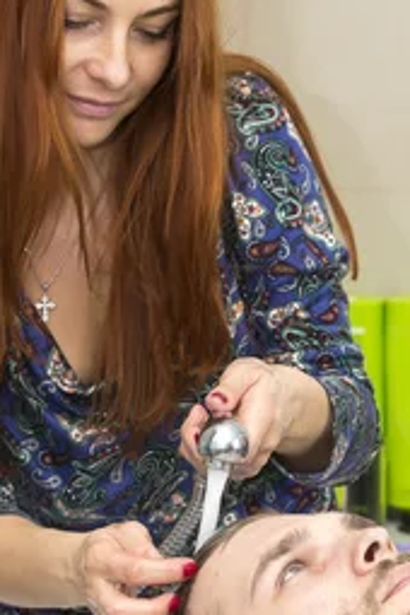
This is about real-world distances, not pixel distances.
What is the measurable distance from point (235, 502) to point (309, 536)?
29 centimetres

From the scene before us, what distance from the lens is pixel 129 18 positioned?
173 cm

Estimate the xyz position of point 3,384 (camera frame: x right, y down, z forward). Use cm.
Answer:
(-18, 7, 188)

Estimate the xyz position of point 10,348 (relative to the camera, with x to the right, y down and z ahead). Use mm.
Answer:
(-175, 37, 1847)

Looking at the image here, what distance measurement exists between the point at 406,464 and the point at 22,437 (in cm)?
79

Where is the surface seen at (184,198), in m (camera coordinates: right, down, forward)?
(-0.02, -0.10, 1.81)

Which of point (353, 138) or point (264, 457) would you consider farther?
point (353, 138)

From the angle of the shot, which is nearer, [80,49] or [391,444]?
[80,49]

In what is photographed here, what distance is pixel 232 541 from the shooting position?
159 centimetres

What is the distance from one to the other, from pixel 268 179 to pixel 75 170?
0.19m

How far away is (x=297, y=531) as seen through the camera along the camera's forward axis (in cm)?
158

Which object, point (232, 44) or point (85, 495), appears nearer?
point (85, 495)

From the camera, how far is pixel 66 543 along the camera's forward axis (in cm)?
163

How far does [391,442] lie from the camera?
8.34 ft

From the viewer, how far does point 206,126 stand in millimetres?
1802

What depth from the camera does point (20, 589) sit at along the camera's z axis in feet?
5.55

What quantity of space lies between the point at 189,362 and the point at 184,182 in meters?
0.16

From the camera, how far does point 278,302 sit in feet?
6.17

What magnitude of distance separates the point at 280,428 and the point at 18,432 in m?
0.32

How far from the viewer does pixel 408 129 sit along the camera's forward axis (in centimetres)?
260

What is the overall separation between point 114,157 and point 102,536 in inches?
17.7
